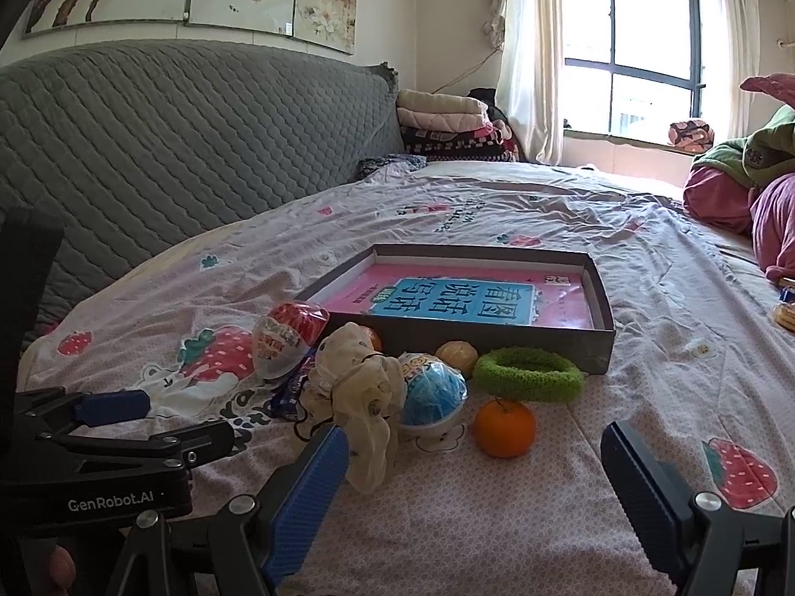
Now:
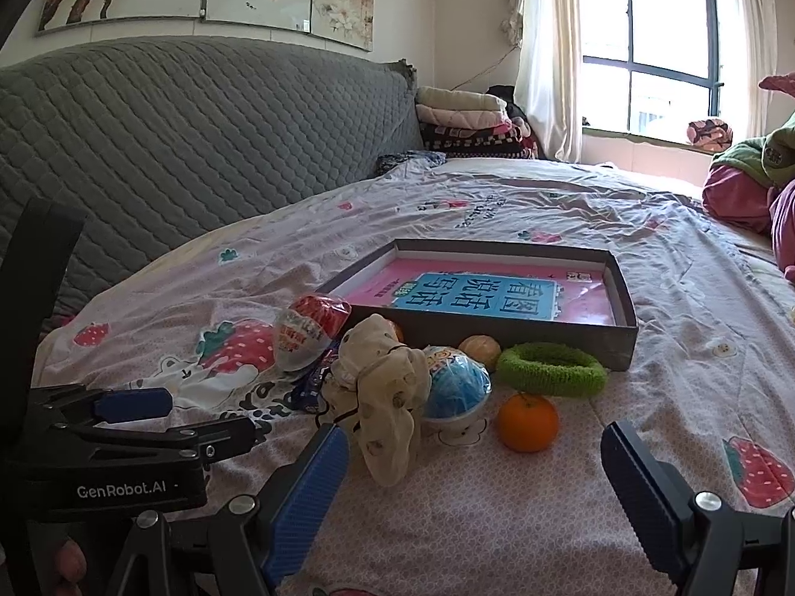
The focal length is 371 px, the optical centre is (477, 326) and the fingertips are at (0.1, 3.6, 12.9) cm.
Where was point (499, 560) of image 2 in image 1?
[478, 565]
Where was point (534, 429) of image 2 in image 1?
[511, 434]
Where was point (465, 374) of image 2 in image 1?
[440, 381]
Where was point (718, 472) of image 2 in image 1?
[698, 474]
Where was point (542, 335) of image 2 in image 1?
[519, 340]
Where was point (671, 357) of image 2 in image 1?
[650, 359]
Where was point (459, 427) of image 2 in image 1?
[437, 433]
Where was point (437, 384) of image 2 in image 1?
[413, 391]
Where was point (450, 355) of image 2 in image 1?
[426, 362]
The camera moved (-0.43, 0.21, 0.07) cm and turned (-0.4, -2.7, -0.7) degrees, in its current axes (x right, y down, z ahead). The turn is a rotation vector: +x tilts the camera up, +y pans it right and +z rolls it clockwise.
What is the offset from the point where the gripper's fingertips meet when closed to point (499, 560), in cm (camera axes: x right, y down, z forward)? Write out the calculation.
In image 1: (478, 565)
Lens distortion: too large to triangulate
Estimated depth ≈ 15.3 cm
Right of the camera ≈ 1.0 cm
Down from the camera ≈ 11.3 cm
Offset = (right, down, depth) − fingertips = (1.0, 11.3, 15.3) − (0.1, 3.6, 12.9) = (0.9, 7.7, 2.4) cm
Would closing now pinch that exact spot? no
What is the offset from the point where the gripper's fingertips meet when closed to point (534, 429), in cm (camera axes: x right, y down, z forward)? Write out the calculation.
In image 1: (511, 434)
Lens distortion: small
Without the rotation = (511, 434) rotated by (0.4, 2.7, 0.7) degrees = (527, 432)
Parallax in x = 527 − 534 = -7 px, too small to triangulate
Estimated depth ≈ 21.5 cm
Right of the camera ≈ 3.4 cm
Down from the camera ≈ 6.2 cm
Offset = (right, down, depth) − fingertips = (3.4, 6.2, 21.5) − (0.1, 3.6, 12.9) = (3.3, 2.6, 8.6) cm
Would closing now pinch that exact spot? no
